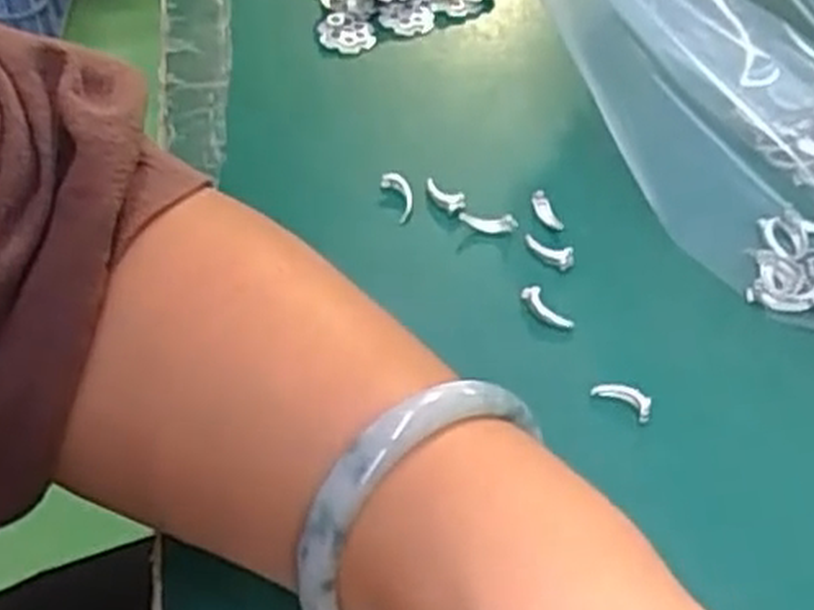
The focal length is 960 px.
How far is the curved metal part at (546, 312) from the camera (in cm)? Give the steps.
Edge pixels: (523, 288), (565, 331)
True size ~ 2.1 cm
Size in the image = sqrt((565 - 523)**2 + (331 - 288)**2) = 60 px
Distance from the camera = focal length * true size / size in the image = 960 * 2.1 / 60 = 33.6 cm
